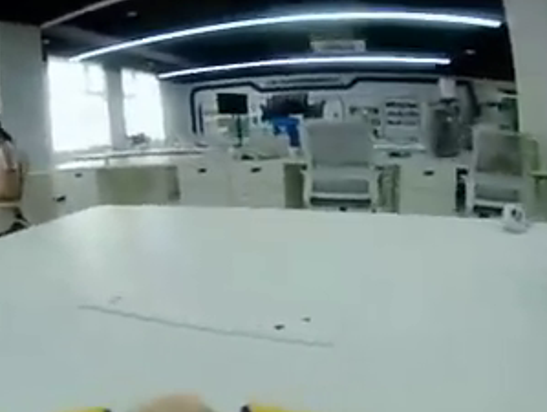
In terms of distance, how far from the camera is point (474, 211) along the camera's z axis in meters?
2.300

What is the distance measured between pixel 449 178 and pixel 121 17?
4236 mm

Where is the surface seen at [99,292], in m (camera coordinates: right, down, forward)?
(-0.222, 0.112, 0.450)

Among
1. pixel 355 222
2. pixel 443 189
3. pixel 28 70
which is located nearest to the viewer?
pixel 355 222

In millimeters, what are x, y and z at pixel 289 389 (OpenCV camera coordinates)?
(19, 141, 276)

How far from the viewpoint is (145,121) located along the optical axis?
18.691 feet

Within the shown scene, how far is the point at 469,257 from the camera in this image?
57.7 centimetres

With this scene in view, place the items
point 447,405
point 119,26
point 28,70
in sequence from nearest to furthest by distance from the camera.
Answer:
point 447,405, point 28,70, point 119,26

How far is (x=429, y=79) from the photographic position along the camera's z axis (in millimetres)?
6060

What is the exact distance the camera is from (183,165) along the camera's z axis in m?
2.705

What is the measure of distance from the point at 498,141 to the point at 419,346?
2.400 metres

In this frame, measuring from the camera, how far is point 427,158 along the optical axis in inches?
103.70

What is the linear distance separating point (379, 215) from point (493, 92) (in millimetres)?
6317

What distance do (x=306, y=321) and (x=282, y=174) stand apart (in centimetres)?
218.8

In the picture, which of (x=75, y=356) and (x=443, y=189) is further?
(x=443, y=189)

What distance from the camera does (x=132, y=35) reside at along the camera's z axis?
15.940 ft

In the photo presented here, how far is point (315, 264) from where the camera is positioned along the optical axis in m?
0.564

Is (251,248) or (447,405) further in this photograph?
(251,248)

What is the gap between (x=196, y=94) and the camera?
19.656 feet

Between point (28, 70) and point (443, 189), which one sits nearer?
point (443, 189)

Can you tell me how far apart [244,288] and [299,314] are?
9.8cm

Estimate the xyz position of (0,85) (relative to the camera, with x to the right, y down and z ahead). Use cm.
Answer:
(-285.6, -140.1, 324.6)

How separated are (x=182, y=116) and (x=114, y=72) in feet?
4.302
